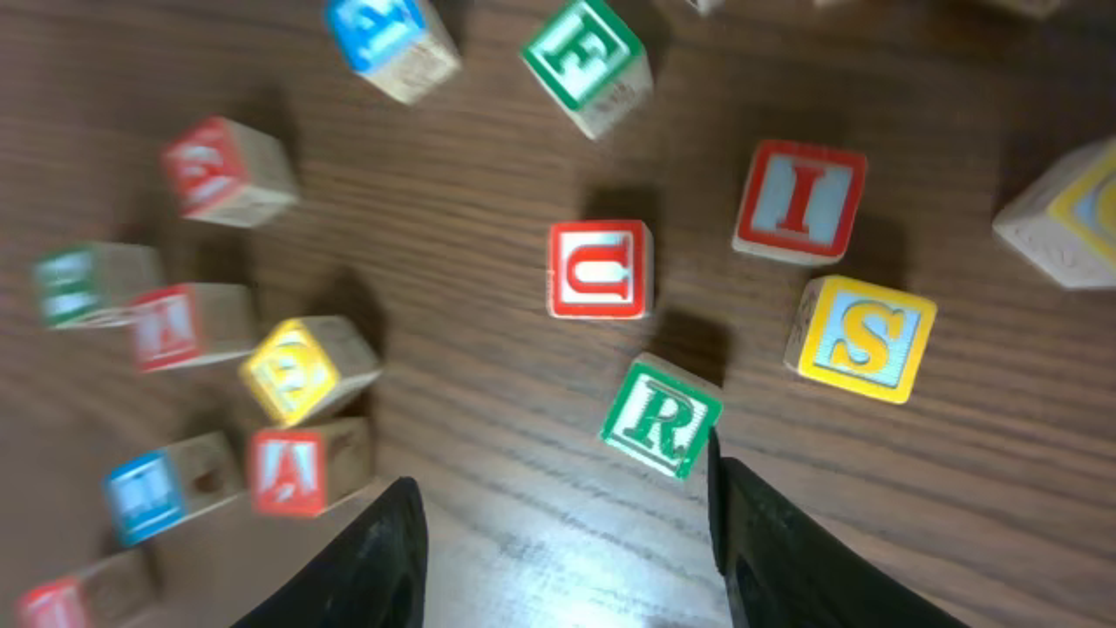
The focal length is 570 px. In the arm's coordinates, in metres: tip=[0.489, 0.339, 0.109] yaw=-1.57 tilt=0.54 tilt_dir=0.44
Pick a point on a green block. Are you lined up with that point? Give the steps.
Green block: pixel (668, 407)
Where the gripper would land: (620, 438)
Error right in the picture ≈ 0.015 m
Error up in the picture ≈ 0.010 m
Picture right, in the arm's axes = (cos(yaw), sin(yaw)) = (cos(-1.57), sin(-1.57)) = (0.001, -1.000)
Picture up, in the arm's axes = (-sin(yaw), cos(yaw)) = (1.000, 0.001)
Move = error right × picture right + error up × picture up = 0.015 × (0.001, -1.000) + 0.010 × (1.000, 0.001) = (0.010, -0.015) m
Goal = tip + move = (0.489, 0.339) + (0.010, -0.015) = (0.499, 0.324) m
Length of the move = √(0.010² + (-0.015)²) = 0.018 m
Lined up (within 0.02 m)? 0.018 < 0.02, so yes
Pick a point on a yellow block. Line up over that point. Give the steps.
Yellow block: pixel (288, 374)
Where the gripper would land: (620, 438)
Error right in the picture ≈ -0.121 m
Error up in the picture ≈ 0.017 m
Picture right, in the arm's axes = (cos(yaw), sin(yaw)) = (cos(-1.57), sin(-1.57)) = (0.001, -1.000)
Picture up, in the arm's axes = (-sin(yaw), cos(yaw)) = (1.000, 0.001)
Move = error right × picture right + error up × picture up = -0.121 × (0.001, -1.000) + 0.017 × (1.000, 0.001) = (0.017, 0.121) m
Goal = tip + move = (0.489, 0.339) + (0.017, 0.121) = (0.506, 0.460) m
Length of the move = √(0.017² + 0.121²) = 0.122 m
Lined up to begin with (within 0.02 m)? 0.122 ≥ 0.02, so no
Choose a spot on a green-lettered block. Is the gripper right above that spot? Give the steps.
Green-lettered block: pixel (95, 276)
Where the gripper would land: (620, 438)
Error right in the picture ≈ -0.216 m
Error up in the picture ≈ 0.055 m
Picture right, in the arm's axes = (cos(yaw), sin(yaw)) = (cos(-1.57), sin(-1.57)) = (0.001, -1.000)
Picture up, in the arm's axes = (-sin(yaw), cos(yaw)) = (1.000, 0.001)
Move = error right × picture right + error up × picture up = -0.216 × (0.001, -1.000) + 0.055 × (1.000, 0.001) = (0.055, 0.216) m
Goal = tip + move = (0.489, 0.339) + (0.055, 0.216) = (0.544, 0.555) m
Length of the move = √(0.055² + 0.216²) = 0.223 m
Lined up (within 0.02 m)? 0.223 ≥ 0.02, so no
